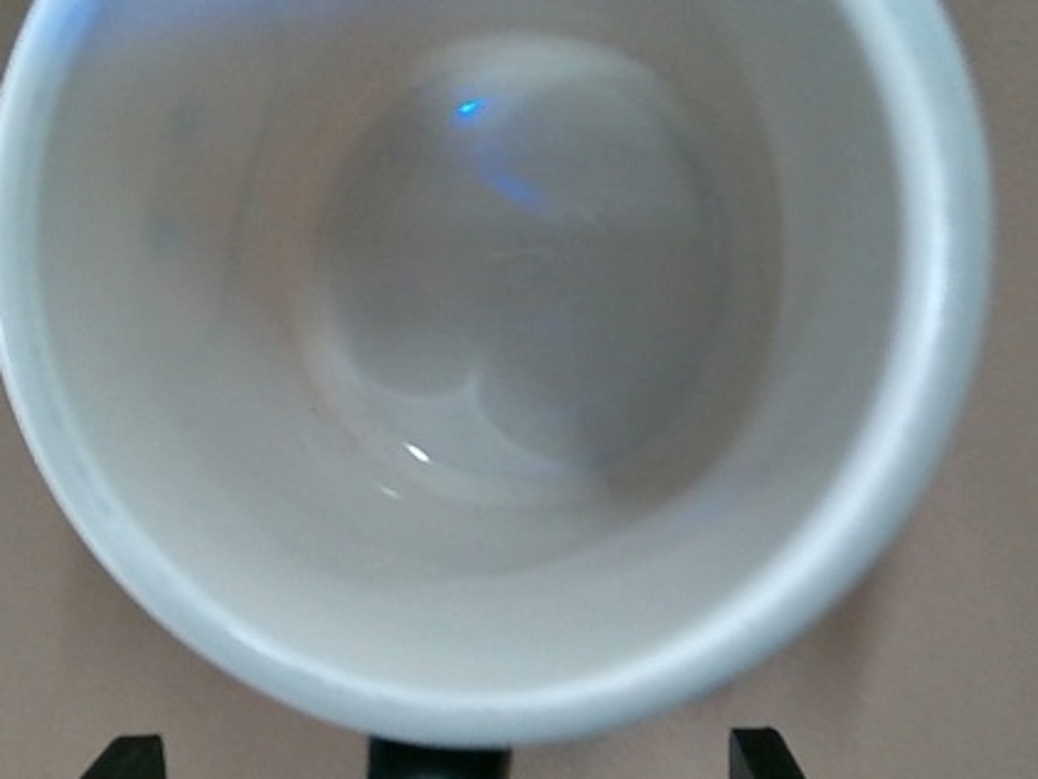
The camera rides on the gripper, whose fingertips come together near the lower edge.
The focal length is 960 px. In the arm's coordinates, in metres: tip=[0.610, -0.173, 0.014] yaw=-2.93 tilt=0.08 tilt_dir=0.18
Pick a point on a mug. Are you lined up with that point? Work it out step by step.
Mug: pixel (484, 272)
Where the gripper would land: (451, 745)
Gap right in the image ≈ 0.006 m
Gap up in the image ≈ 0.081 m
Image right, in the arm's axes = (cos(yaw), sin(yaw)) = (cos(-2.93), sin(-2.93)) = (-0.978, -0.210)
Image up, in the arm's axes = (-sin(yaw), cos(yaw)) = (0.210, -0.978)
Move = gap right × image right + gap up × image up = 0.006 × (-0.978, -0.210) + 0.081 × (0.210, -0.978) = (0.011, -0.080) m
Goal = tip + move = (0.610, -0.173) + (0.011, -0.080) = (0.621, -0.253) m
Distance to move = √(0.011² + (-0.080)²) = 0.081 m
Lined up (within 0.02 m)? 0.081 ≥ 0.02, so no
